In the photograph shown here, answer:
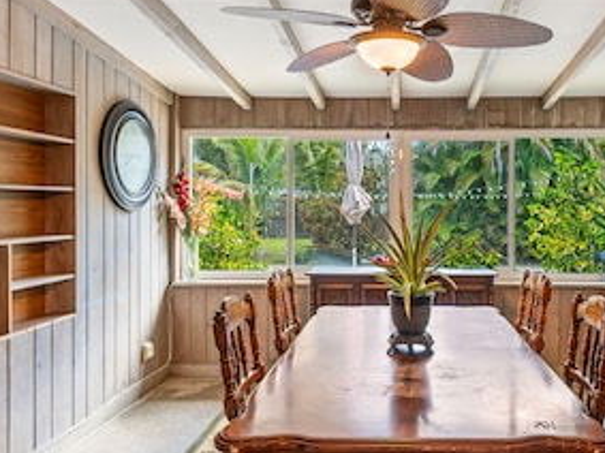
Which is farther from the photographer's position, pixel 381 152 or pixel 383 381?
pixel 381 152

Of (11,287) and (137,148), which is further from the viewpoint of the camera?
(137,148)

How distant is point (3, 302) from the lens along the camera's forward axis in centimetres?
349

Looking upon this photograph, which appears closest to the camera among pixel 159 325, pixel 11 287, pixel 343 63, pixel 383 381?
pixel 383 381

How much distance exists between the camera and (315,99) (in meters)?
5.22

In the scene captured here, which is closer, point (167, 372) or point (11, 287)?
point (11, 287)

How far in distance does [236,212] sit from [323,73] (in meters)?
1.62

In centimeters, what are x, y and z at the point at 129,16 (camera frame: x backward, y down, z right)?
(-374, -115, -91)

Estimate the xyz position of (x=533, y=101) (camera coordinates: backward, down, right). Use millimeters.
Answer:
(-5343, -1075, 1987)

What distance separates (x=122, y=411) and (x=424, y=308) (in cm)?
288

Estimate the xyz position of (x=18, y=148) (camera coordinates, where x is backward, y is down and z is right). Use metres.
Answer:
(-3.86, -0.43, -1.52)

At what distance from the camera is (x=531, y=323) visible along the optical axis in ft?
11.2

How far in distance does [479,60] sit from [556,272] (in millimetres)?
2082

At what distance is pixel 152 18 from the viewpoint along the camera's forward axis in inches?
137

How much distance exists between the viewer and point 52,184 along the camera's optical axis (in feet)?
13.5

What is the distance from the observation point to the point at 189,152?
5795mm

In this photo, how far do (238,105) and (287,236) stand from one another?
1.19 m

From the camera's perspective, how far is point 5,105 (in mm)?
3702

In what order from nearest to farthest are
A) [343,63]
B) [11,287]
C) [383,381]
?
[383,381], [11,287], [343,63]

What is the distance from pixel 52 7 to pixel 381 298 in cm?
303

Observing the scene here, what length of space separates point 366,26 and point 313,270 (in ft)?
10.5

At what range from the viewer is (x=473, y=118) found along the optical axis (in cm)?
543

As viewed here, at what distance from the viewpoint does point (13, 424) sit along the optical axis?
3.55 metres
